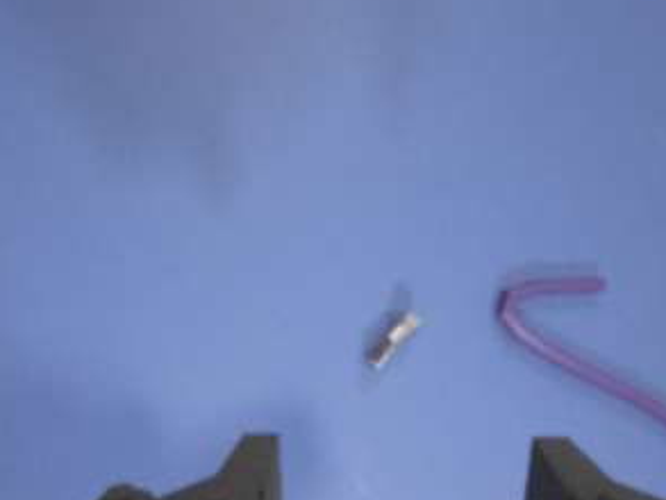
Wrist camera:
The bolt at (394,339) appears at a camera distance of 18.9 centimetres.
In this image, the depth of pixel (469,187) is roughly 23.8 centimetres.
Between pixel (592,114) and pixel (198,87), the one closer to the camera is pixel (198,87).
